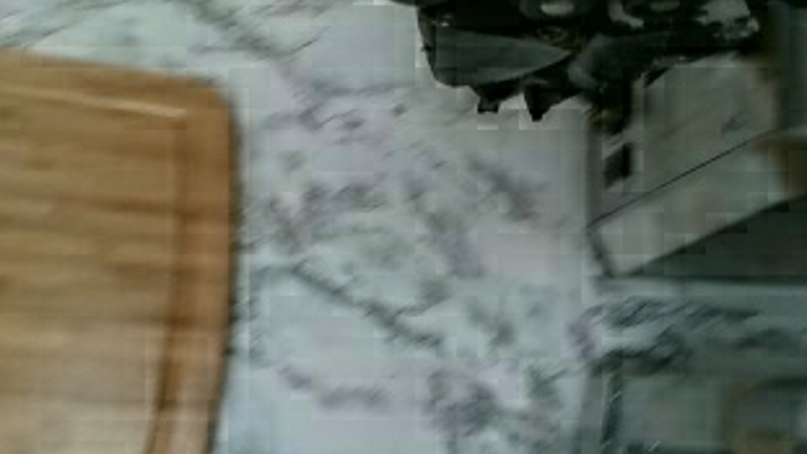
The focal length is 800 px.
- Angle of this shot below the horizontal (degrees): 73°
